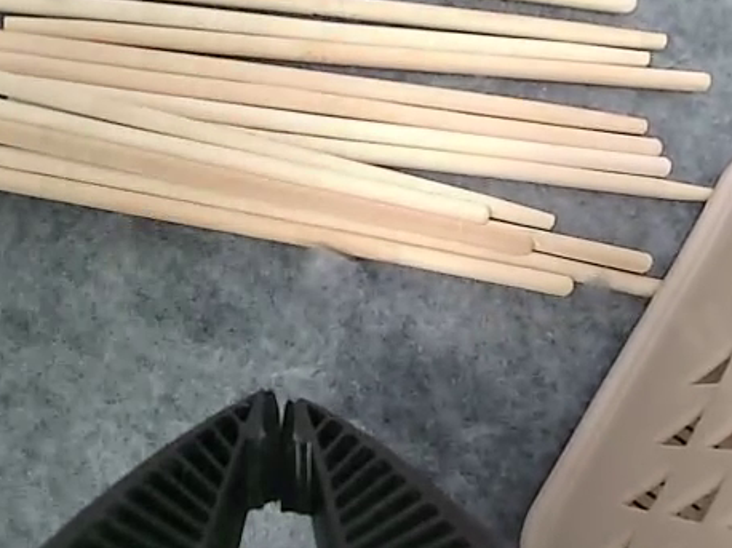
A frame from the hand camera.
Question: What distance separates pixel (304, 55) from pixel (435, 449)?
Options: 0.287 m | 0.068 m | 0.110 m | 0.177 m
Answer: 0.110 m

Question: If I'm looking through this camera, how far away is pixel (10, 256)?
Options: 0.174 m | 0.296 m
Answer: 0.174 m

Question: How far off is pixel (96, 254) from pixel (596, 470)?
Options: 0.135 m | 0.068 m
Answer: 0.135 m

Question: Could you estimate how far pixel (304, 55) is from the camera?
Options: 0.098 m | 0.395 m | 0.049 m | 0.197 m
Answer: 0.197 m

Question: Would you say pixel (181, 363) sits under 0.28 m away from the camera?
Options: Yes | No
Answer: Yes

